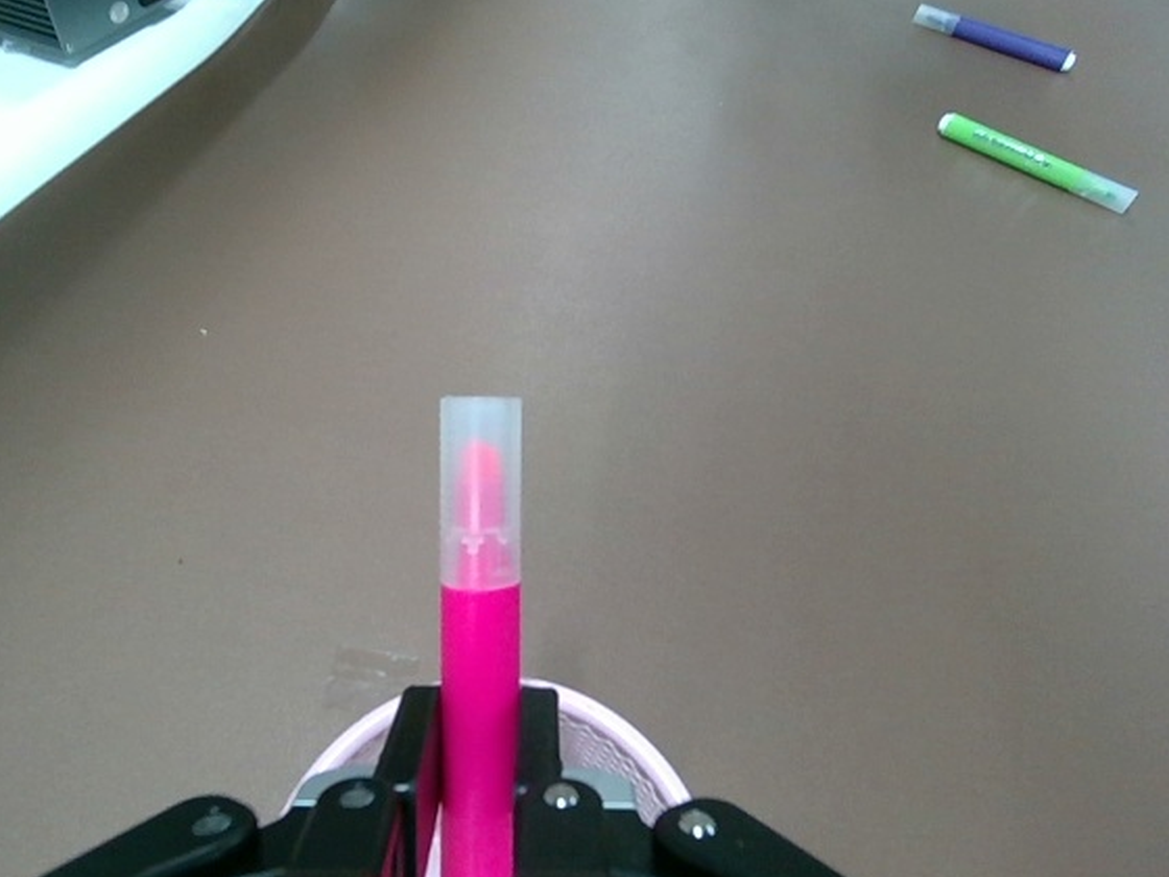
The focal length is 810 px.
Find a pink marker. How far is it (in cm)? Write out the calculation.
Position in the image: (476, 427)
Edge pixels: (441, 659), (518, 659)
Size in pixels = 518 − 441 = 77 px
Physical size ≈ 1.4 cm
Depth = focal length × physical size ÷ size in pixels = 810 × 1.4 ÷ 77 = 14.7 cm
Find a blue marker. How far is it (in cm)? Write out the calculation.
Position in the image: (1057, 57)
Edge pixels: (916, 10), (1073, 63)
Size in pixels = √((1073 − 916)² + (63 − 10)²) = 166 px
Physical size ≈ 13.1 cm
Depth = focal length × physical size ÷ size in pixels = 810 × 13.1 ÷ 166 = 63.9 cm
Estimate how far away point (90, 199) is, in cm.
44.3
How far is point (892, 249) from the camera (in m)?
0.472
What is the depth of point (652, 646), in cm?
29.6
